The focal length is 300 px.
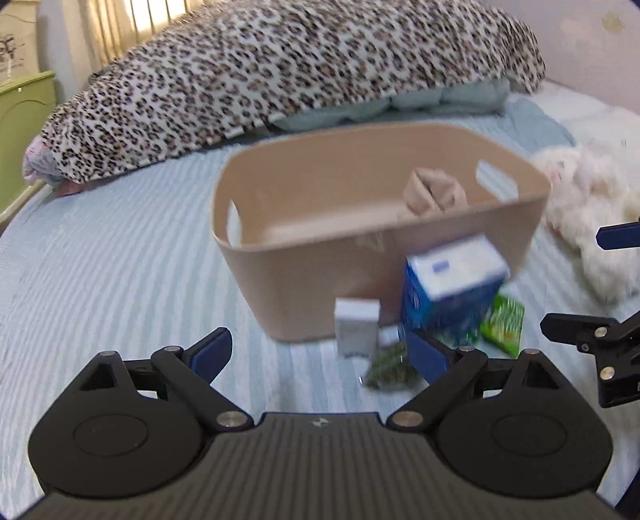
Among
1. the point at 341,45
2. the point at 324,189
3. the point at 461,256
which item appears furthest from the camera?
the point at 341,45

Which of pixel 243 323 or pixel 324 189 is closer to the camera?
pixel 243 323

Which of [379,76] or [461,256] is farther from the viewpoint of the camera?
[379,76]

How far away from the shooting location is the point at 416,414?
0.202 ft

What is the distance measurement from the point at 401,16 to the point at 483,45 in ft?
0.734

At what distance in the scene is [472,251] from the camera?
0.185 m

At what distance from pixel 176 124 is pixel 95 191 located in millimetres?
281

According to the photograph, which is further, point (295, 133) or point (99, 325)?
point (295, 133)

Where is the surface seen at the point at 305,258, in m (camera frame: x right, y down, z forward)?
(-0.010, -0.001, 0.181)

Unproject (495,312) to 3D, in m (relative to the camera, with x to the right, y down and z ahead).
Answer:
(0.153, 0.046, 0.229)

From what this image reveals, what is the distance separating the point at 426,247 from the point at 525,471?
0.538 ft

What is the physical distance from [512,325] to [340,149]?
0.875ft

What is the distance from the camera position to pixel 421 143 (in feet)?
1.140

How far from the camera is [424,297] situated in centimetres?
17.3

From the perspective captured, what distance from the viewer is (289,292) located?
0.201 m

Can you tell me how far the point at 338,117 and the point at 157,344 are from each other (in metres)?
0.609

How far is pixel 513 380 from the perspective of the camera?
69 millimetres

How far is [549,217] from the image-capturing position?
0.990 ft

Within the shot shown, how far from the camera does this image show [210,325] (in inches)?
10.63

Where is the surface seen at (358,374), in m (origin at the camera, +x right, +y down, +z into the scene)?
(0.029, 0.090, 0.224)

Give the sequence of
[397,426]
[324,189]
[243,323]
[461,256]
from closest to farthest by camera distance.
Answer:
[397,426] < [461,256] < [243,323] < [324,189]

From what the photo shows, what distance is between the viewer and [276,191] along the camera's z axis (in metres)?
0.355

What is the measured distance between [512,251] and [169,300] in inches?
13.68
